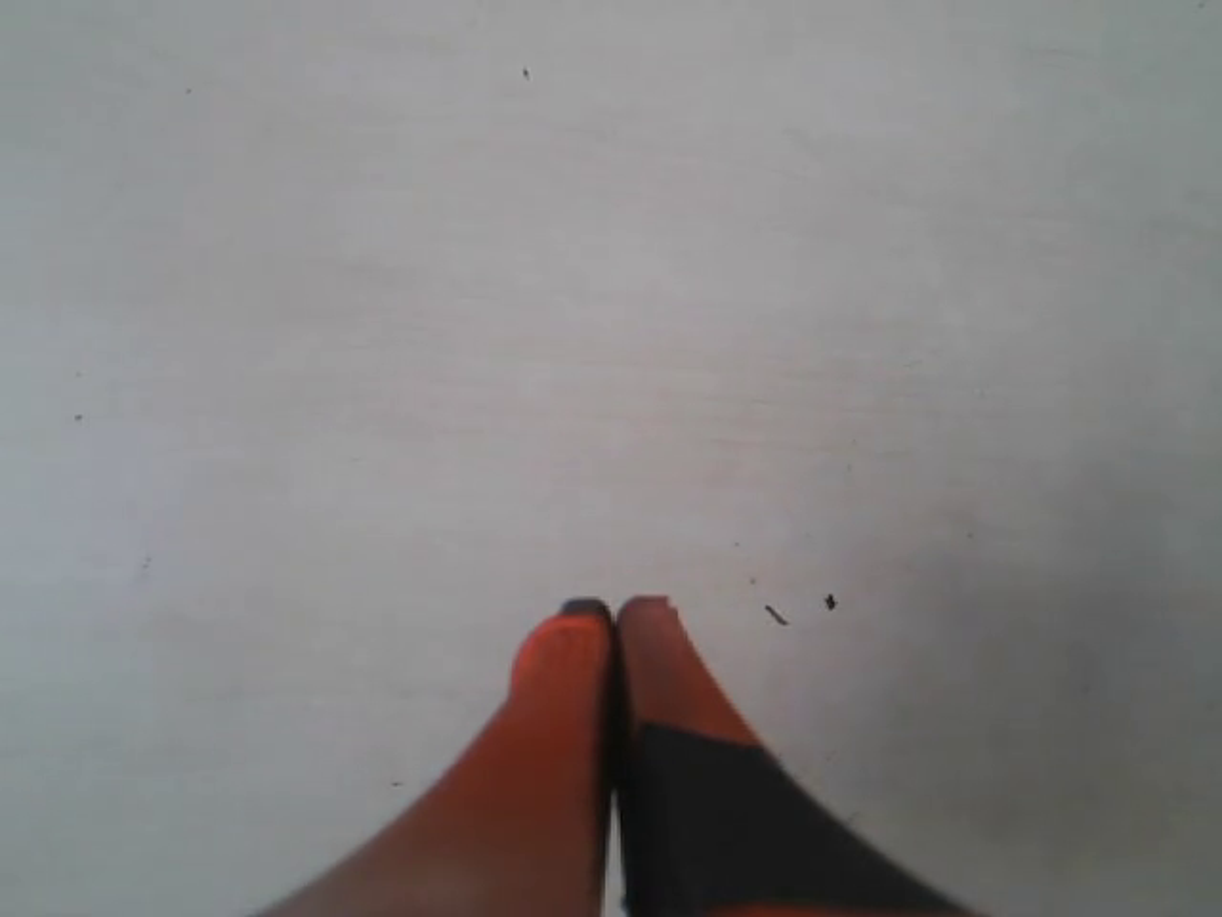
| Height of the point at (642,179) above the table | 0.0 in. |
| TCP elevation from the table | 5.6 in. |
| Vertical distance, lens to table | 10.2 in. |
